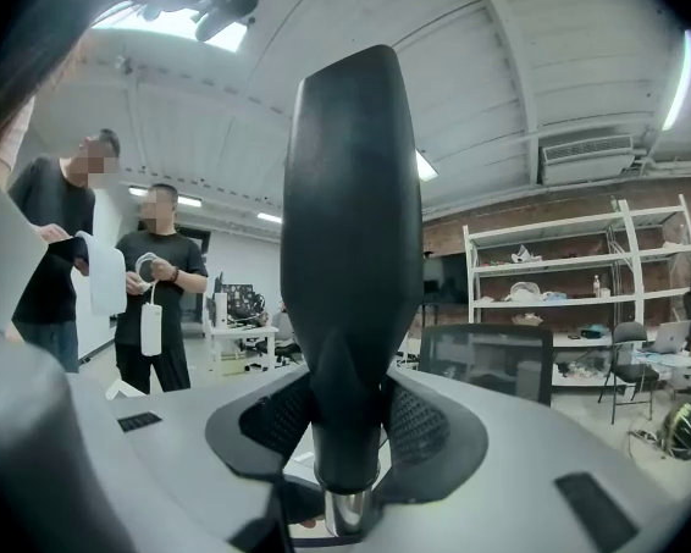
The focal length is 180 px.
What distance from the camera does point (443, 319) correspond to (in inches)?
114.31

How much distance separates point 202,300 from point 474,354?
6.099m

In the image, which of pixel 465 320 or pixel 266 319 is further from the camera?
pixel 465 320

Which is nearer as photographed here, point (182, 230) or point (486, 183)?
point (486, 183)

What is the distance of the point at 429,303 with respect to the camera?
2.847m

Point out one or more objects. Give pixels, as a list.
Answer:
- nozzle [352,243]

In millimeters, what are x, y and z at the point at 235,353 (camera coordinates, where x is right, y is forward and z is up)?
(-1602, 2340, -1110)

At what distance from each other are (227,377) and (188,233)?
4540mm

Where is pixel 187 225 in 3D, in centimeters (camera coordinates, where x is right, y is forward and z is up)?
(-445.2, 421.2, 145.8)

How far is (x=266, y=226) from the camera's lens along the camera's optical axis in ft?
15.915

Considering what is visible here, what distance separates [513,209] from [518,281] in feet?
3.872

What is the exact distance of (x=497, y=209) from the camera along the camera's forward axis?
2494 millimetres

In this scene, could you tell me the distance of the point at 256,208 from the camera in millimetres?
3663

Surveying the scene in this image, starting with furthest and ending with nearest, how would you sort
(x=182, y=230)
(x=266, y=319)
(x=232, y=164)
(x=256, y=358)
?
(x=182, y=230), (x=256, y=358), (x=232, y=164), (x=266, y=319)

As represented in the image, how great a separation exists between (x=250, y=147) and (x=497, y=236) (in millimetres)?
3594

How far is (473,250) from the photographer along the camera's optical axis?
2.466 metres

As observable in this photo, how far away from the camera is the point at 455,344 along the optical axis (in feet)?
2.086

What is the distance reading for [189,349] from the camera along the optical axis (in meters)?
2.898
